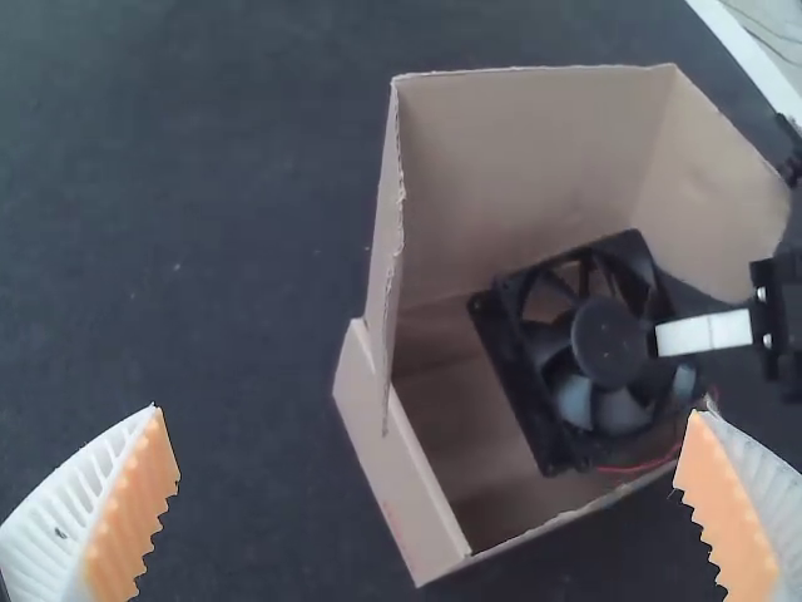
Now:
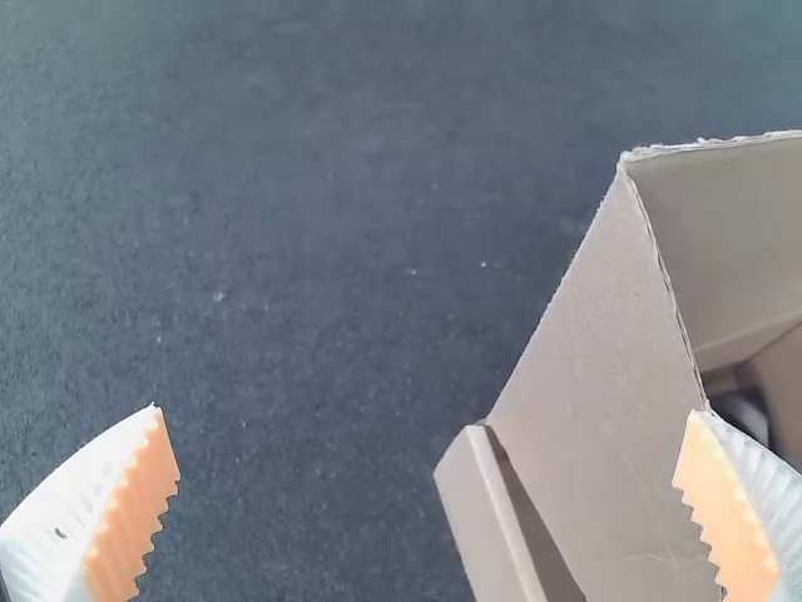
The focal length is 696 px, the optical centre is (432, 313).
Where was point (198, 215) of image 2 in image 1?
[160, 212]
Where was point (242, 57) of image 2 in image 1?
[190, 101]
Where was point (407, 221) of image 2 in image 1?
[312, 219]
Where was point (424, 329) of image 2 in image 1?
[324, 291]
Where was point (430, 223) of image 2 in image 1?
[328, 221]
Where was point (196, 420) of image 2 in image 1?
[159, 352]
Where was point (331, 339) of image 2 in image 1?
[257, 297]
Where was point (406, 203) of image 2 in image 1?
[311, 207]
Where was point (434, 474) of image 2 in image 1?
[333, 390]
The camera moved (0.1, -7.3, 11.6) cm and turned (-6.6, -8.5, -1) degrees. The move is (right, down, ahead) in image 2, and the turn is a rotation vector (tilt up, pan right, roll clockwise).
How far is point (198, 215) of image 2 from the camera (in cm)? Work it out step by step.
In image 1: (160, 212)
Lens distortion: too large to triangulate
Depth ≈ 33.6 cm
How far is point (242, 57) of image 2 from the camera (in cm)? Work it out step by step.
In image 1: (190, 101)
Lens distortion: too large to triangulate
Depth ≈ 38.5 cm
